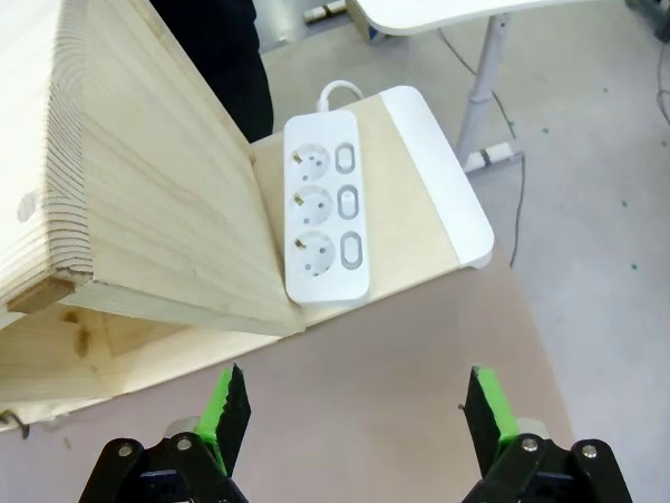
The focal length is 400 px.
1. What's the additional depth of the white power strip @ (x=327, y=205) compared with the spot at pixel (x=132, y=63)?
Roughly 18.3 cm farther from the camera.
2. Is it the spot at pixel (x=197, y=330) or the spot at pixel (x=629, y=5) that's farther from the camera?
My answer is the spot at pixel (x=629, y=5).
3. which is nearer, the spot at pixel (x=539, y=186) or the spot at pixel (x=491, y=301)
Closer: the spot at pixel (x=491, y=301)
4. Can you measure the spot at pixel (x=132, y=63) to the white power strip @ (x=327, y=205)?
21.1 cm or so.
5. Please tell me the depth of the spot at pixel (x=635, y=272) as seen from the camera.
Approximately 121.3 cm.
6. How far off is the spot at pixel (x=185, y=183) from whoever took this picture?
Approximately 19.0 cm.
